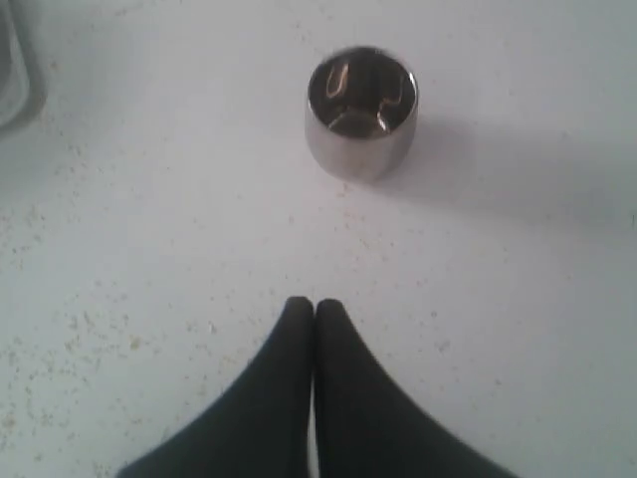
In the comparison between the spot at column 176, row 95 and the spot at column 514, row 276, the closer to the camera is the spot at column 514, row 276.
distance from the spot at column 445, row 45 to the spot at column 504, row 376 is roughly twenty-six centimetres
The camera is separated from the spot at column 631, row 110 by thirty-seven centimetres.
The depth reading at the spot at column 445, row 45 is forty centimetres.
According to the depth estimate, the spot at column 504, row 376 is thirty-one centimetres from the camera.
